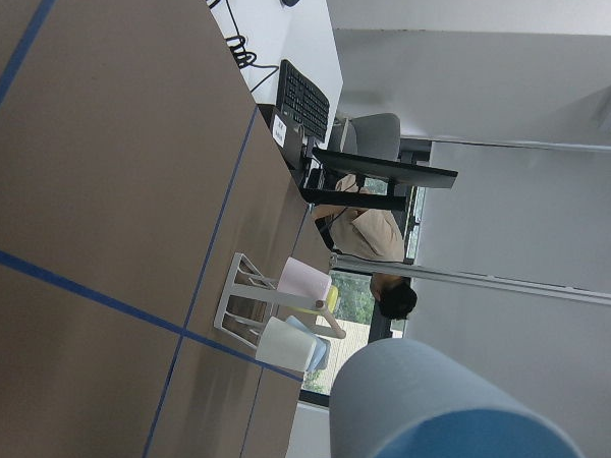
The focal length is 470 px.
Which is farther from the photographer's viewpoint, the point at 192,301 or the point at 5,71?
the point at 192,301

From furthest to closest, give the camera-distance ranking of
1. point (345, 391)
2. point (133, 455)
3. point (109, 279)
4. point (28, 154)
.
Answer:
point (133, 455) > point (109, 279) > point (28, 154) > point (345, 391)

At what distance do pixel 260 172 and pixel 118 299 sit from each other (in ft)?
1.334

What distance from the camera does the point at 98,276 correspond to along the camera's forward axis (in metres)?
0.488

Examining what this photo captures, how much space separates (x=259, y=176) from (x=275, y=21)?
0.451 metres

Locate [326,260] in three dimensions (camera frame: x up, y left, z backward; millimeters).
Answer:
(-96, -65, -1464)

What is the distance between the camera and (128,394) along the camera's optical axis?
0.566 metres

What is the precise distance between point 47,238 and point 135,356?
21.3 cm

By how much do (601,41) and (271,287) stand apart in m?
1.939

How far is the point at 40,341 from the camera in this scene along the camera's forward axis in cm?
42.6

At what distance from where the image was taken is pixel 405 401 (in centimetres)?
21.3

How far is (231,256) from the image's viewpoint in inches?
31.52

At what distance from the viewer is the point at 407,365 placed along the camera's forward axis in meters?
0.242

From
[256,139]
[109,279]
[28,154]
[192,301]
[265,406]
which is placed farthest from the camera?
[265,406]

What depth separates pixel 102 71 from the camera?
0.458 metres

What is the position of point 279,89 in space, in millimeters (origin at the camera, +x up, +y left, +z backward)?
(345, 64, -1171)

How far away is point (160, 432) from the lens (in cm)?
64.8

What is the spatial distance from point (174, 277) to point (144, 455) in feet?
0.776

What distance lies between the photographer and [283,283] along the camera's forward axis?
2.584ft

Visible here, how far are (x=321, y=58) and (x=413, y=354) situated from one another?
1365mm

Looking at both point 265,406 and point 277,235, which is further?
point 265,406

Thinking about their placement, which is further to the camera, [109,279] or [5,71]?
[109,279]

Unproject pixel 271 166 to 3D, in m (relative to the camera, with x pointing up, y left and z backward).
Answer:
(0.121, 0.066, -0.919)
